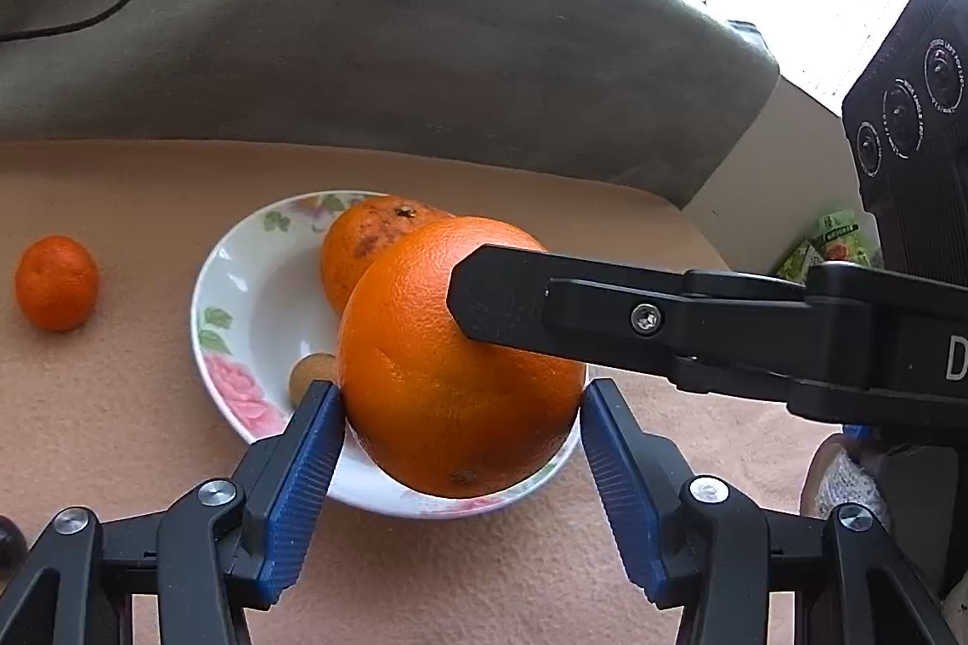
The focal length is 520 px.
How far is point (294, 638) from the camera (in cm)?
13.2
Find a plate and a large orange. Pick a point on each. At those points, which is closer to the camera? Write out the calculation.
Plate: at (263, 313), depth ≈ 21.6 cm
Large orange: at (456, 416), depth ≈ 10.0 cm
Comparison: 10.0 < 21.6
Answer: large orange
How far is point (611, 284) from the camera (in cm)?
9.0
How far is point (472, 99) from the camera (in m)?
0.336
